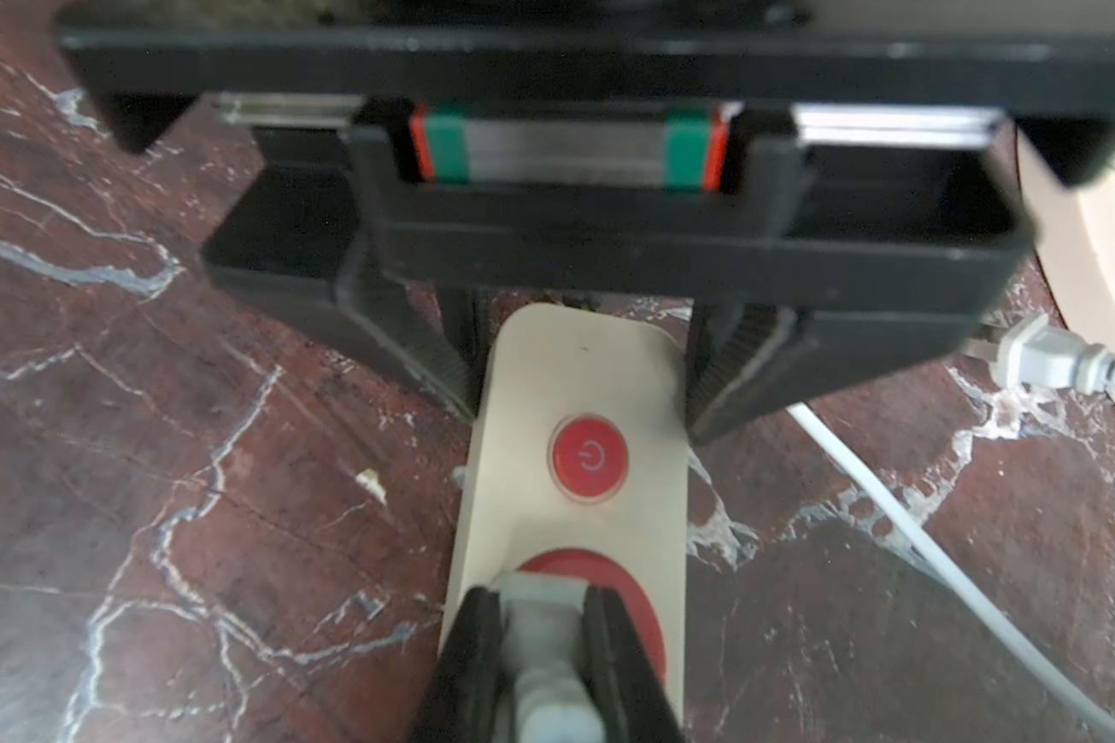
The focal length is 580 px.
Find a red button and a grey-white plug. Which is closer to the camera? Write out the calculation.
Red button: pixel (589, 455), depth ≈ 12.2 cm
Grey-white plug: pixel (546, 658), depth ≈ 7.8 cm
Compare the depths: 7.8 < 12.2
Answer: grey-white plug
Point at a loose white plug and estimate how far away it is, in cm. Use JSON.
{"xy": [1039, 353], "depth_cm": 19.0}
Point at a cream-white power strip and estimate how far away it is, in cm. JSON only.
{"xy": [578, 387], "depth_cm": 12.7}
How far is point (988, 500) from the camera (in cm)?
20.5
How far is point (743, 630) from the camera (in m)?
0.163
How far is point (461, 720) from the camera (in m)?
0.066
